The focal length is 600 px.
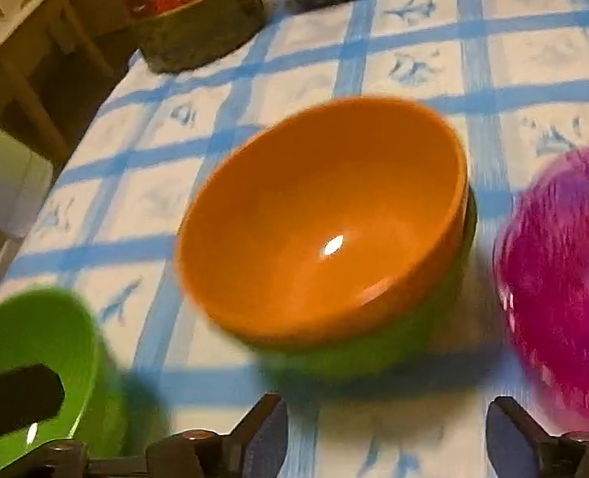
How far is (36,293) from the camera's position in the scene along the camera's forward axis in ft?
1.17

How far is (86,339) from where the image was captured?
33.6 centimetres

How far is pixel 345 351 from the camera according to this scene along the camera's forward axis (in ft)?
0.84

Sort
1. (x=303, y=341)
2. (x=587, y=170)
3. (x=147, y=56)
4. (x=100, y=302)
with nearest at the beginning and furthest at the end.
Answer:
1. (x=303, y=341)
2. (x=587, y=170)
3. (x=100, y=302)
4. (x=147, y=56)

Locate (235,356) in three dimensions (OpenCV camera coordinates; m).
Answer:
(-0.037, 0.071, 0.366)

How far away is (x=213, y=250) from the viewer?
1.068 feet

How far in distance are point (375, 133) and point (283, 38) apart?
0.34 meters

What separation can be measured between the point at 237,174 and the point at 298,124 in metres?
0.04

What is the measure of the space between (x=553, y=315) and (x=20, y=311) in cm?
31.8

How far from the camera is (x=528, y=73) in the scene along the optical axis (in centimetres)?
45.5

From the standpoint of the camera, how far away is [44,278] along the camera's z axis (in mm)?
493

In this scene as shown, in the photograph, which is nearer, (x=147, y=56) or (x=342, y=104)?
(x=342, y=104)

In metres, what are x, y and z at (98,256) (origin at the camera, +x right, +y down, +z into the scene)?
(-0.163, 0.013, 0.483)

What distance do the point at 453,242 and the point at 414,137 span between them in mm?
78

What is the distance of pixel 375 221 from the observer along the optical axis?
0.35 m

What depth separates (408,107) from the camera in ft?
1.00

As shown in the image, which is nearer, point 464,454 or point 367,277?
point 464,454

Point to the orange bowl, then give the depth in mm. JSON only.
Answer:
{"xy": [324, 223], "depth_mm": 361}
